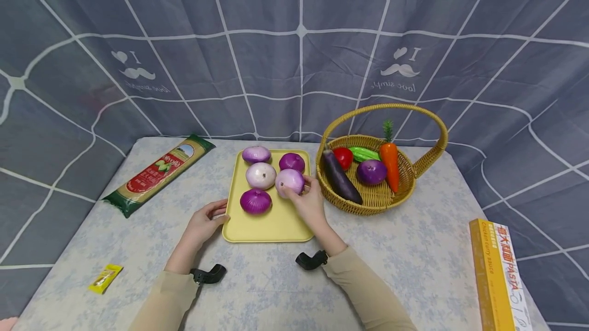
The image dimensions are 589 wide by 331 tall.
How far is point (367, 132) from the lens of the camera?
26.73 inches

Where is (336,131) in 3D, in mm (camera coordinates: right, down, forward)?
(119, -114, 668)

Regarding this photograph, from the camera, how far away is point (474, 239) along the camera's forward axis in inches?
20.14

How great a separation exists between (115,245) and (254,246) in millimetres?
306

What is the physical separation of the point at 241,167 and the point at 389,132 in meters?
0.421

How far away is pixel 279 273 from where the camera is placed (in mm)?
466

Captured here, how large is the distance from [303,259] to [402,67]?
0.519 m

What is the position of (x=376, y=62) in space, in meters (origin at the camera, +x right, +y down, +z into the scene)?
(0.172, -0.251, 0.476)

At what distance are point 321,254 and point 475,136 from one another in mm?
595

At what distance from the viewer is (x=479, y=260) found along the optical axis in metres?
0.477

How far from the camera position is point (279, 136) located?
0.713 meters

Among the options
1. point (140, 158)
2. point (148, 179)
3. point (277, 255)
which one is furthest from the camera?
point (140, 158)

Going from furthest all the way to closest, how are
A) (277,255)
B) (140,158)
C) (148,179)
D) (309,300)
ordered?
(140,158) → (148,179) → (277,255) → (309,300)

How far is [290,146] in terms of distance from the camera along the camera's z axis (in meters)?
0.699

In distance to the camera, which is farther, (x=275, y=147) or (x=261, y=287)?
(x=275, y=147)

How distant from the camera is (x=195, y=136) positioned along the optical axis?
0.678m

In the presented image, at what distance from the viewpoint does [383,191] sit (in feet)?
1.944

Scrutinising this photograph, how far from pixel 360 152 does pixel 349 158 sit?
1.66 inches

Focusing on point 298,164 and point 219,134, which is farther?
point 219,134

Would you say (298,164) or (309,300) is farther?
(298,164)

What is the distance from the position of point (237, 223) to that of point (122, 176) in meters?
0.365

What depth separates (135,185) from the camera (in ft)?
1.810

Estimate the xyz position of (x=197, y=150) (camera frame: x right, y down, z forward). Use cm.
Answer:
(-29.6, -4.9, 64.1)
